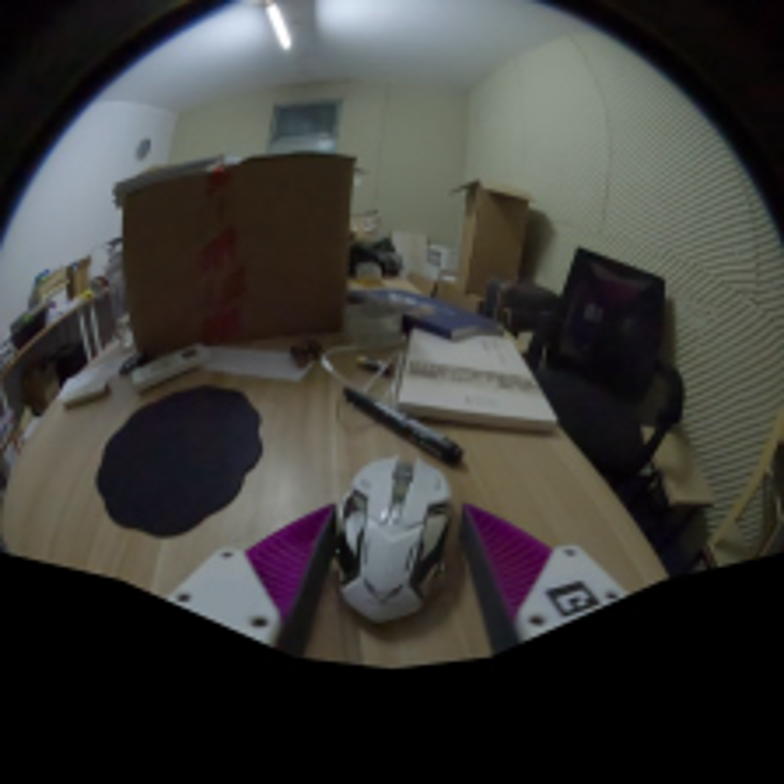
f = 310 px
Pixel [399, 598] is 2.5 centimeters above the table.
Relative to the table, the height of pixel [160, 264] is 15.6 centimeters.
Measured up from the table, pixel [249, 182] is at 26.6 centimeters.
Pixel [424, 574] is 1.9 centimeters above the table.
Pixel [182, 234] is 19.9 centimeters above the table.
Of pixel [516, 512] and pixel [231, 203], pixel [516, 512] is lower.
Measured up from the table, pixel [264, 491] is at 0.0 centimeters.
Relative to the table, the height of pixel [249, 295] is 7.7 centimeters.
